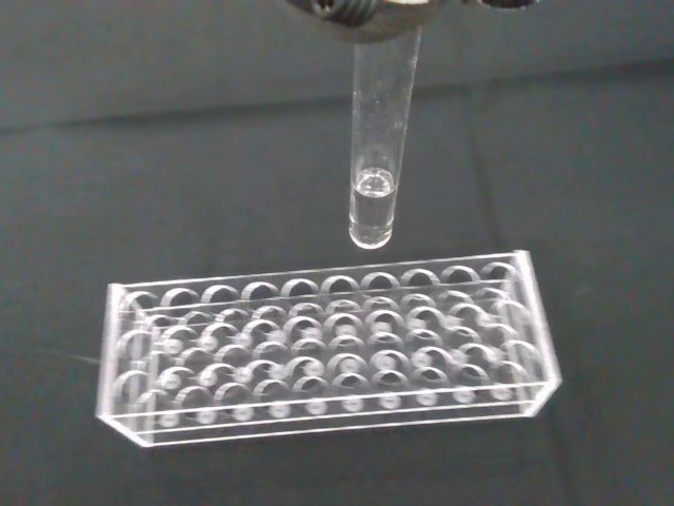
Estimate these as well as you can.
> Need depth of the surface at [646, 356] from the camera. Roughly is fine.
0.42 metres
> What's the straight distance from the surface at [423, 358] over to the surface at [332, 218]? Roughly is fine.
0.13 metres
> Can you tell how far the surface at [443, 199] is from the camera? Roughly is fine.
0.49 metres
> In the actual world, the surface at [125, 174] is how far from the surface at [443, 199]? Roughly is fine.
0.25 metres
